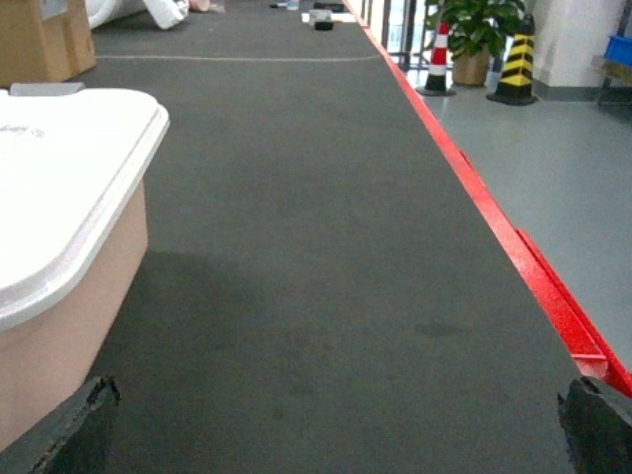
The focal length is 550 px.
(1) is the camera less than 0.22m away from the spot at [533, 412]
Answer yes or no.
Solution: No
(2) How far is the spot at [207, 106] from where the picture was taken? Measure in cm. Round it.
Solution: About 108cm from the camera.
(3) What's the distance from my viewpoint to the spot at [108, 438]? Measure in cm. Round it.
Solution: I'd say 10cm.
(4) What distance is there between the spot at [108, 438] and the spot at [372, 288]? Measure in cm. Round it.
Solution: Estimated: 44cm.
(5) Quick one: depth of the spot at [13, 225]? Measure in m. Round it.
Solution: The camera is 0.28m from the spot at [13, 225].
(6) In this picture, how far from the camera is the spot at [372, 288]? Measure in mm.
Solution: 525mm from the camera.
